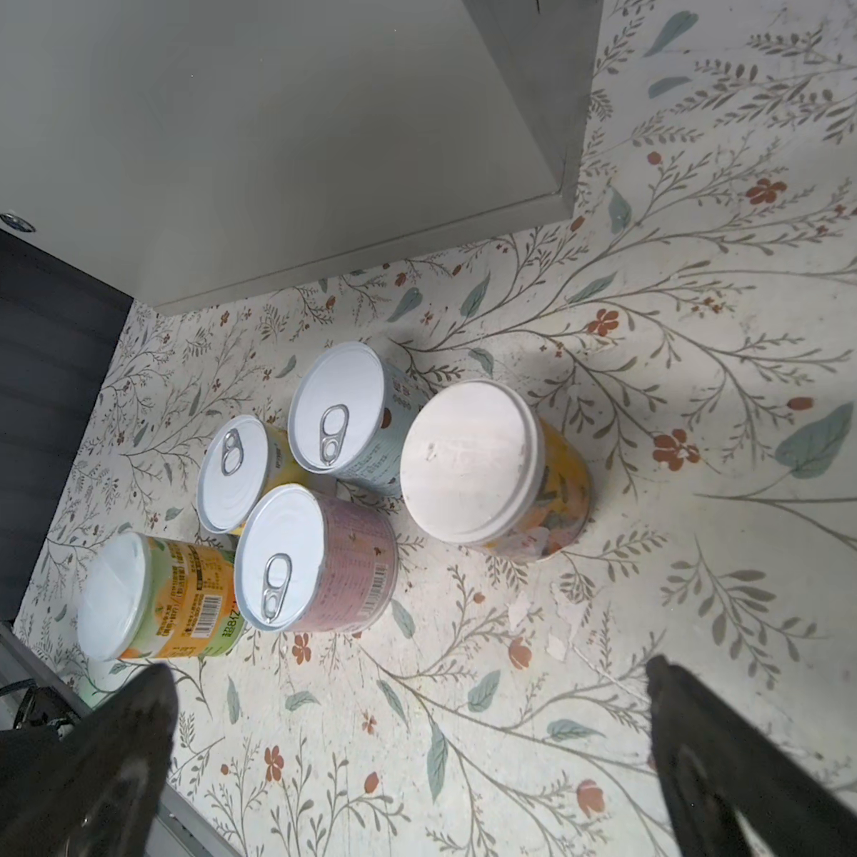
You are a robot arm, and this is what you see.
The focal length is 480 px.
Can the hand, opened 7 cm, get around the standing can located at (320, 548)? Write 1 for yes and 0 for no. 0
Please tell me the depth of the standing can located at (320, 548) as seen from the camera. Somewhere near 24.7 cm.
